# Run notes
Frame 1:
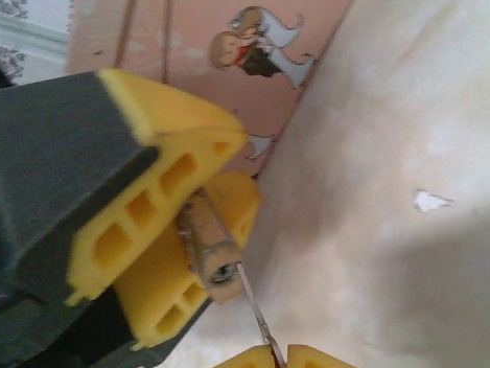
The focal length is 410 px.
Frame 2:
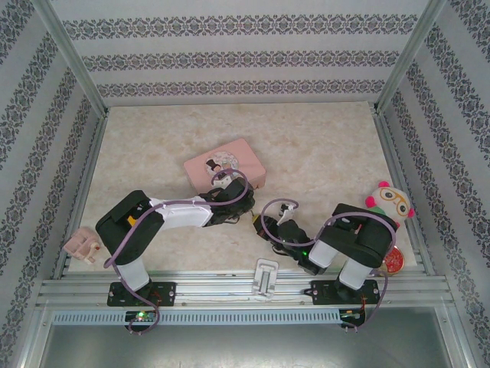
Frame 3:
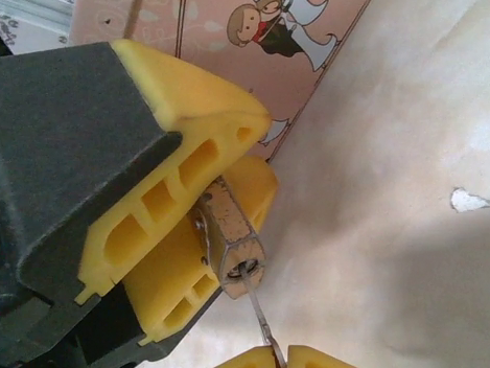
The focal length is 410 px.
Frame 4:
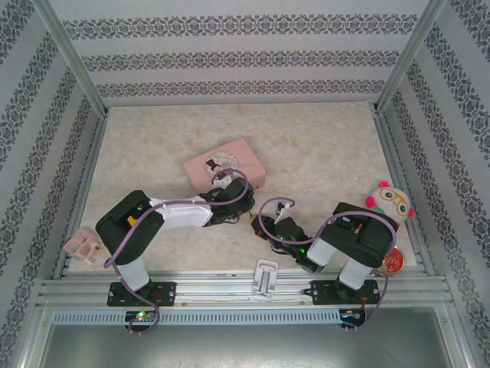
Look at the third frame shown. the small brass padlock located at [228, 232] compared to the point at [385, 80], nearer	small brass padlock located at [228, 232]
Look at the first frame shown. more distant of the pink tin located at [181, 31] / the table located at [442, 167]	pink tin
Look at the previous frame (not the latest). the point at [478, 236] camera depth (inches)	3
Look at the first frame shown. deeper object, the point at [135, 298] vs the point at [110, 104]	point at [135, 298]
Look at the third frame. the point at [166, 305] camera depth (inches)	5
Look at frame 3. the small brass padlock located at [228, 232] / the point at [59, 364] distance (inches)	2
